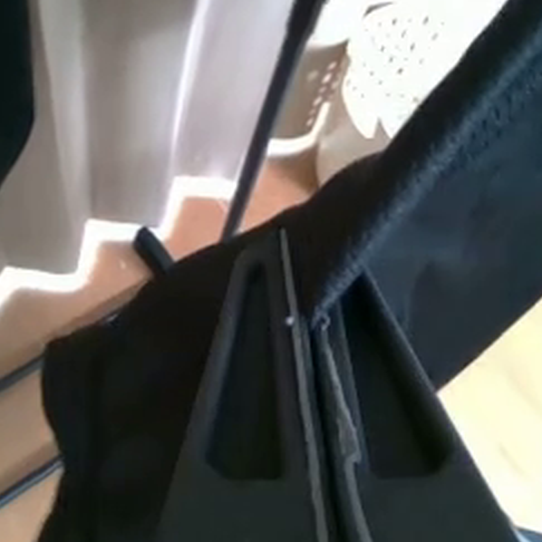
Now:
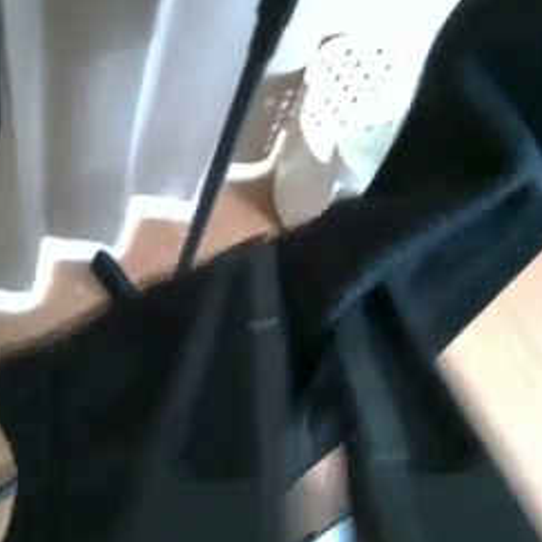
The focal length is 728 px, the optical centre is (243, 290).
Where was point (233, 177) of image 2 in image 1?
[274, 153]
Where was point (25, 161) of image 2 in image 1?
[67, 146]
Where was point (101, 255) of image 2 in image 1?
[144, 234]
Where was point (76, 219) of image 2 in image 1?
[121, 199]
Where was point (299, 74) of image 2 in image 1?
[342, 47]
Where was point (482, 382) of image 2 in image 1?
[533, 364]
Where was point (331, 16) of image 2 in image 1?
out of view
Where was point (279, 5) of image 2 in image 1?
out of view
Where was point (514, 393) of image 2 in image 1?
out of view
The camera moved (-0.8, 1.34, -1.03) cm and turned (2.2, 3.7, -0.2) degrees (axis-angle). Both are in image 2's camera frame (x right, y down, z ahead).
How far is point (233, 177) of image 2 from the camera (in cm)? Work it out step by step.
Match in image 1: (274, 153)
Lens distortion: small
With the camera's turn undone = (274, 153) rotated by (-2.2, -3.7, 0.2) degrees = (227, 182)
Disparity in x = 227 − 233 = -6 px, too small to triangulate
Depth ≈ 161.7 cm
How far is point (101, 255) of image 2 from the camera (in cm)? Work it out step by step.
Match in image 1: (144, 234)
Lens distortion: small
With the camera's turn undone = (144, 234) rotated by (-2.2, -3.7, 0.2) degrees = (96, 261)
Disparity in y = 261 − 255 = 6 px, too small to triangulate
Depth ≈ 143.4 cm
